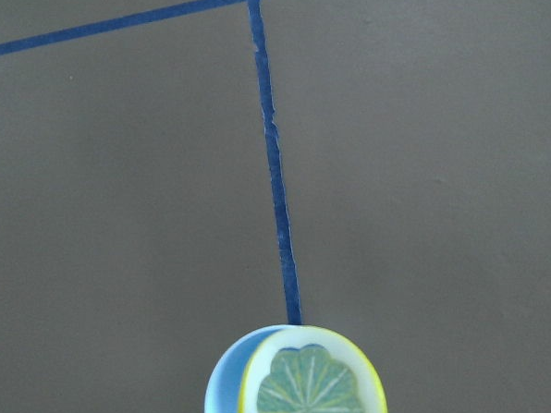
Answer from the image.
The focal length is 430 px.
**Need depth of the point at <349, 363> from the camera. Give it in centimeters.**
about 13.5 centimeters

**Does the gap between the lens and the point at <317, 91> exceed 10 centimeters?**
yes

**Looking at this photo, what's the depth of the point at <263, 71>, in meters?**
about 0.314 meters

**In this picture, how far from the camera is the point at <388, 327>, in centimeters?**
about 27.7 centimeters

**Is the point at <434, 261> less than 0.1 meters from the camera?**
no

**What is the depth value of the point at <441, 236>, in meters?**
about 0.281 meters

